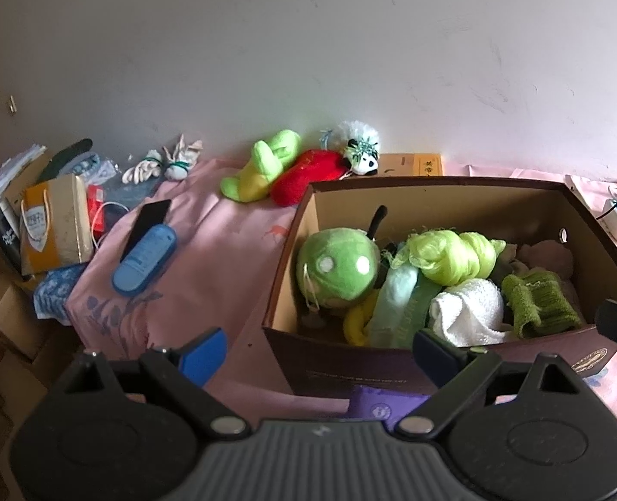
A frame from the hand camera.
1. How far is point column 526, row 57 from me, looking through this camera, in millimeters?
406
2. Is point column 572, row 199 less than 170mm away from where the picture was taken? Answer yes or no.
No
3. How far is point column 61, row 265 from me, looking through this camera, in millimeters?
553
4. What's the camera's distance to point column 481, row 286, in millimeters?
246
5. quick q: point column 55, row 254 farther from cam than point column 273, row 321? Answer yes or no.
Yes
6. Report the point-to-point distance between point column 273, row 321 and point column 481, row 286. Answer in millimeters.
175
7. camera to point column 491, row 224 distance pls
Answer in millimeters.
357
